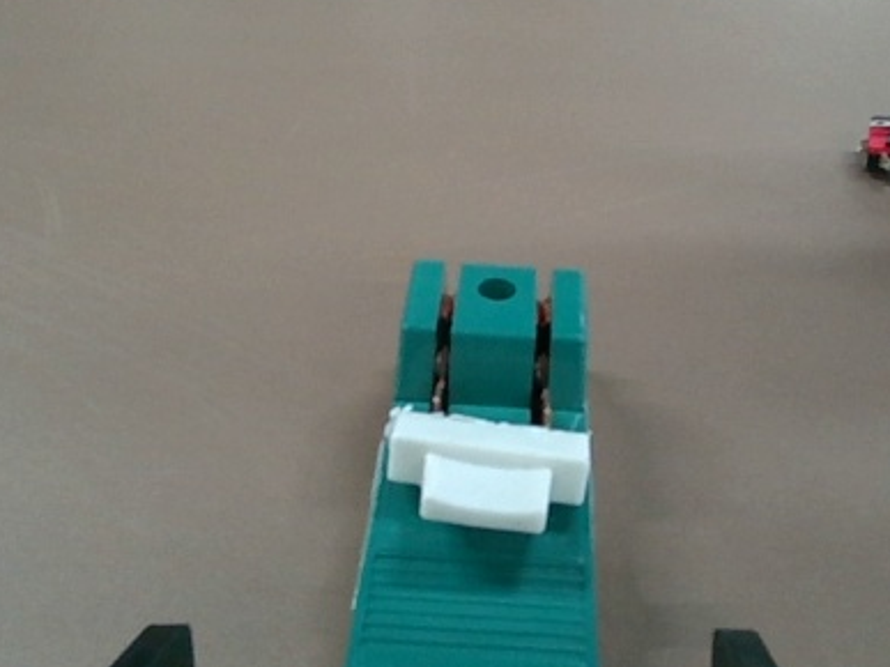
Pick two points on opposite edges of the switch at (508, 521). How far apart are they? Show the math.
Actual span ≈ 4.2 cm
Edge pixels: (369, 515), (592, 525)
Span in the image = √((592 - 369)² + (525 - 515)²) = 223 px
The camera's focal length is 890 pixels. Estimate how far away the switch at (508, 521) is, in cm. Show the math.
Depth = focal length · actual span / span in the image = 890 · 4.2 / 223 = 16.8 cm
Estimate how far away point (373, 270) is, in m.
0.289
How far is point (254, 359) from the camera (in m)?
0.250
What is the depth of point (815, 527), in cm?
21.3
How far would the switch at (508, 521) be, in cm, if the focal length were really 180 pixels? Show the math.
Depth = focal length · actual span / span in the image = 180 · 4.2 / 223 = 3.4 cm
